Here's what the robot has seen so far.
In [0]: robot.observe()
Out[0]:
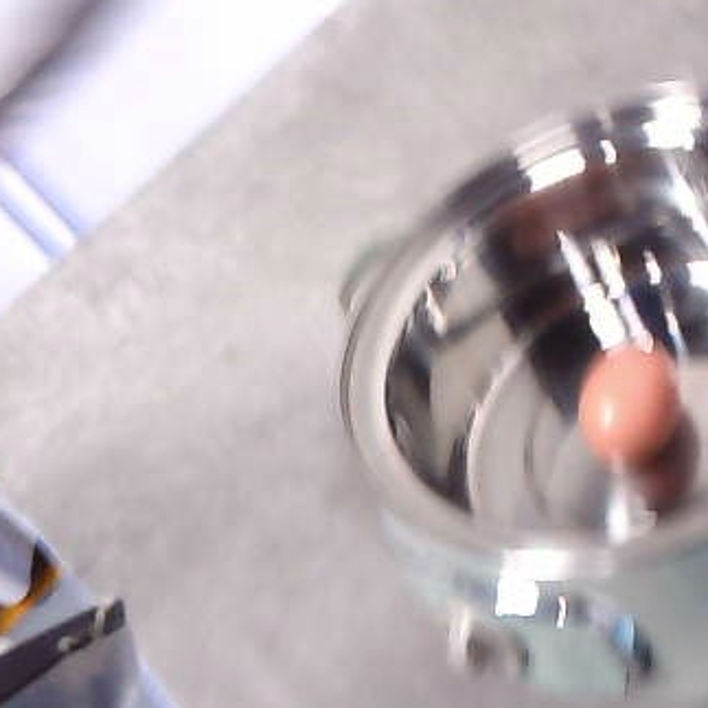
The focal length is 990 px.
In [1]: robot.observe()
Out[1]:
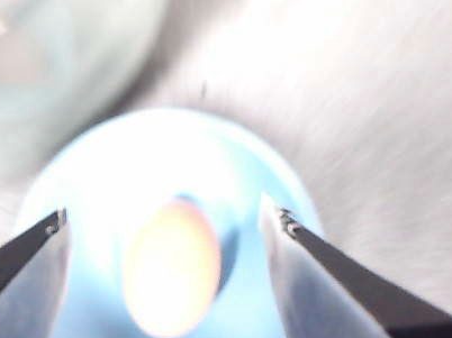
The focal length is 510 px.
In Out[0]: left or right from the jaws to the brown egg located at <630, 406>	right
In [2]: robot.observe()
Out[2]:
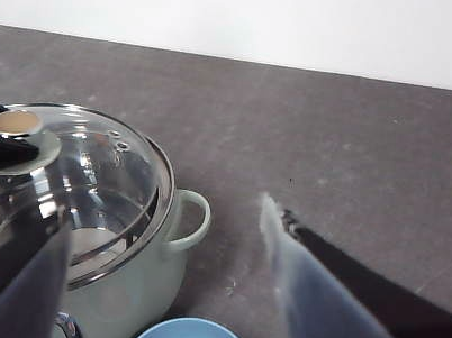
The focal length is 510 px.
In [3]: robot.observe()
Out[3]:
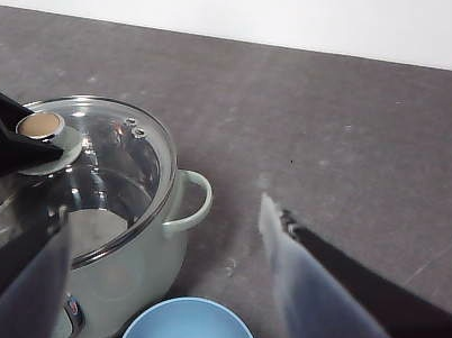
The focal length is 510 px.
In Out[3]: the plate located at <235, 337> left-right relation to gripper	right
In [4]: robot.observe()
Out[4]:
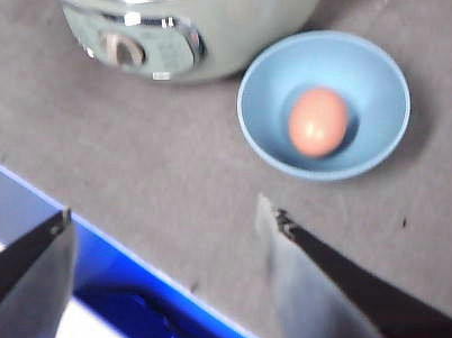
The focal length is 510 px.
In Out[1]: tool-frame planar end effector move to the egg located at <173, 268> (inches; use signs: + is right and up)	+0.1, -2.4
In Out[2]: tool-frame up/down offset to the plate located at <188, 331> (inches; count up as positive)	-10.5
